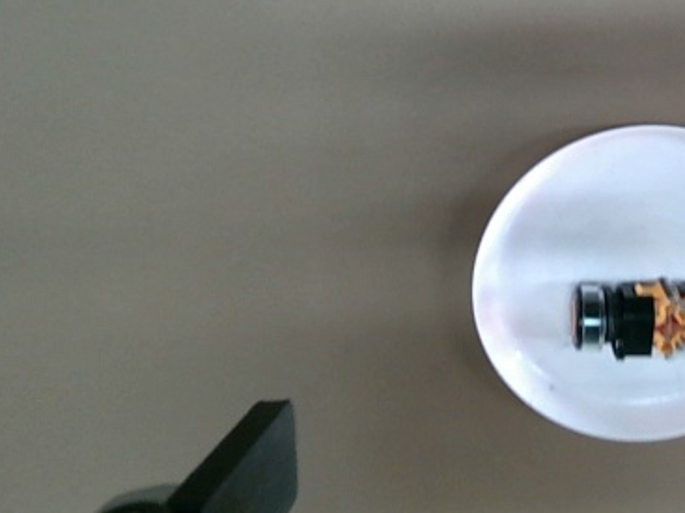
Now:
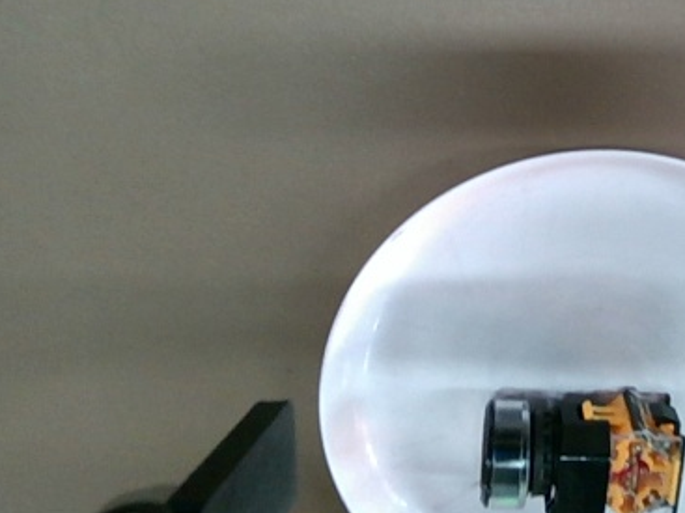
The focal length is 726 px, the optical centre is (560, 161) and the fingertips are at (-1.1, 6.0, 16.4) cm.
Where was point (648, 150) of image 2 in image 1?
[674, 124]
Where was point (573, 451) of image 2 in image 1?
[632, 314]
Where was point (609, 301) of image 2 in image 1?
[649, 221]
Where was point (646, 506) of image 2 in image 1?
[677, 347]
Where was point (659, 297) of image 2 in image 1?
[681, 218]
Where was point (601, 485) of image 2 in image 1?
[649, 334]
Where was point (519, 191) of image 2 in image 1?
[592, 153]
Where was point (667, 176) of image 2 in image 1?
out of view
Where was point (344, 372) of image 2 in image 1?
[484, 274]
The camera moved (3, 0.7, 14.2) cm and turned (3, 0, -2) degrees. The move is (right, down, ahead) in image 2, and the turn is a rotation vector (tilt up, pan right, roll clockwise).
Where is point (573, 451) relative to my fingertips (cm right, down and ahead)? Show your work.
Match in image 1: (632, 314)
Lens distortion: small
Corrected for the turn = (632, 314) rotated by (-3, 0, 2) degrees = (627, 357)
Disparity in y = 357 - 451 = -94 px
Pixels from centre = 357 - 161 = 196 px
Depth = (focal length * move down - pixels from centre * move ahead) / disparity = (726 * 0.7 - 196 * 14.2) / (-94) = (508.2 - 2783.2) / (-94) = -2275 / (-94) = 24.2 cm
Right of the camera = (x - centre x) * depth / focal length = (573 - 560) * 24.2 / 726 = 0.4 cm
Down from the camera = (y - centre y) * depth / focal length = (451 - 161) * 24.2 / 726 = 9.7 cm
Offset = (right, down, depth) - fingertips = (0.4, 9.7, 24.2) - (-1.1, 6.0, 16.4) = (1.5, 3.7, 7.8) cm
Would closing now pinch that exact spot? no
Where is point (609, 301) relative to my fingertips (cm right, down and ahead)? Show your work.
Match in image 1: (649, 221)
Lens distortion: small
Corrected for the turn = (649, 221) rotated by (-3, 0, 2) degrees = (647, 263)
Disparity in x = 647 - 609 = 38 px
Pixels from centre = 647 - 560 = 87 px
Depth = (focal length * move right - pixels from centre * move ahead) / disparity = (726 * 3 - 87 * 14.2) / 38 = (2178 - 1235.4) / 38 = 942.6 / 38 = 24.8 cm
Right of the camera = (x - centre x) * depth / focal length = (609 - 560) * 24.8 / 726 = 1.7 cm
Down from the camera = (y - centre y) * depth / focal length = (301 - 161) * 24.8 / 726 = 4.8 cm
Offset = (right, down, depth) - fingertips = (1.7, 4.8, 24.8) - (-1.1, 6.0, 16.4) = (2.8, -1.2, 8.4) cm
Would closing now pinch that exact spot? no
